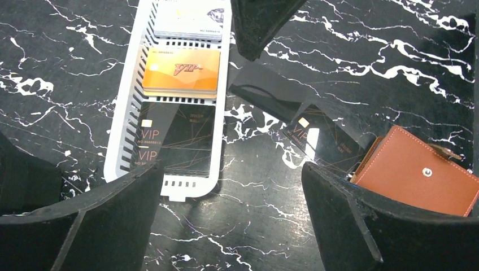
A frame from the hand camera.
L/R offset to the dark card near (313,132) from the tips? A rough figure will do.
right by 9 cm
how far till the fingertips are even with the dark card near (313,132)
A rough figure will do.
approximately 11 cm
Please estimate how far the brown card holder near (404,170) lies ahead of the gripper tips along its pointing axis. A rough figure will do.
approximately 5 cm
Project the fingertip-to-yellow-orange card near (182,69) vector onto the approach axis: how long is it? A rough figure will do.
approximately 16 cm
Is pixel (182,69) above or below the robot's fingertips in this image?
above
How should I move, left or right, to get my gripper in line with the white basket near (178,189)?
left
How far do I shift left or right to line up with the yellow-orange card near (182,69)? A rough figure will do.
left by 6 cm
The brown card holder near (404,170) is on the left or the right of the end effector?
right
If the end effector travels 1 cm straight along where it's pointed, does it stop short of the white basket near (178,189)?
yes
